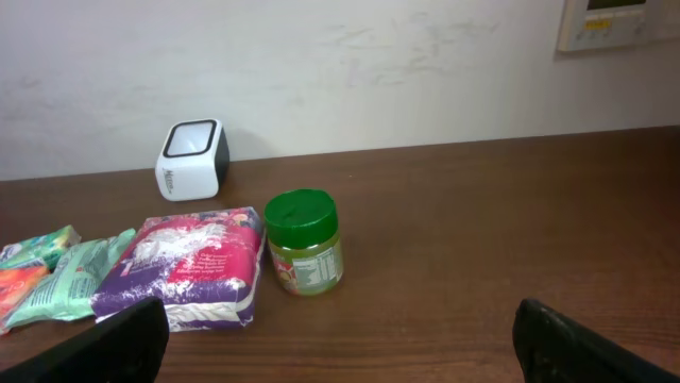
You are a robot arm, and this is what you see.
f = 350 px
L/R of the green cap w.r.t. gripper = left
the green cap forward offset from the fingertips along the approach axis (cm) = 20
